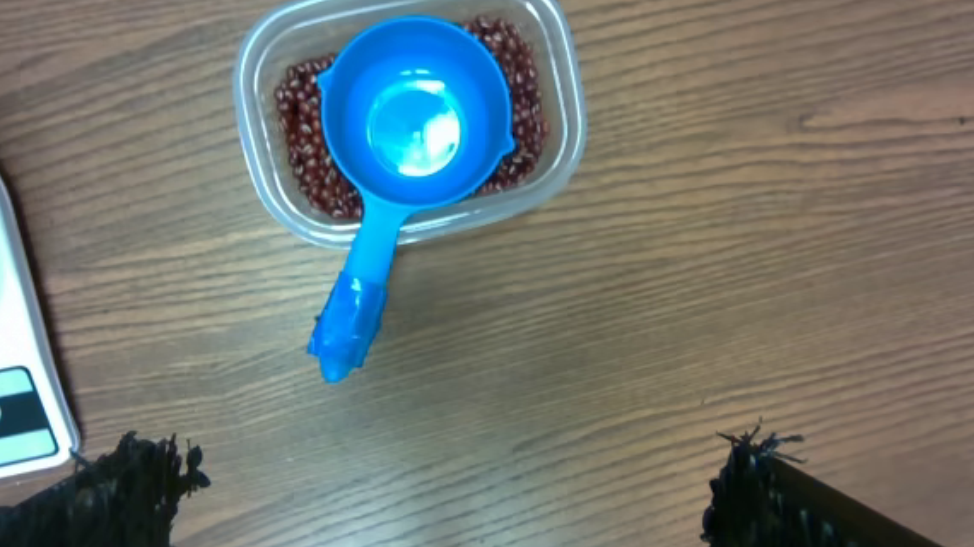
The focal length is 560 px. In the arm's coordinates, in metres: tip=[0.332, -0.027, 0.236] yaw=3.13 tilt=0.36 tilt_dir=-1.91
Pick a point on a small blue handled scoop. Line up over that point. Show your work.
Small blue handled scoop: at (412, 122)
Where the gripper would land: (407, 293)
Error right in the picture ≈ 0.001 m
Error up in the picture ≈ 0.095 m
Picture right, in the arm's axes = (cos(yaw), sin(yaw)) = (cos(3.13), sin(3.13)) = (-1.000, 0.012)
Picture up, in the arm's axes = (-sin(yaw), cos(yaw)) = (-0.012, -1.000)
Move = error right × picture right + error up × picture up = 0.001 × (-1.000, 0.012) + 0.095 × (-0.012, -1.000) = (-0.002, -0.095) m
New position = tip + move = (0.332, -0.027) + (-0.002, -0.095) = (0.330, -0.122) m
Distance to move = √((-0.002)² + (-0.095)²) = 0.095 m
Lined up already (within 0.02 m)? 0.095 ≥ 0.02, so no
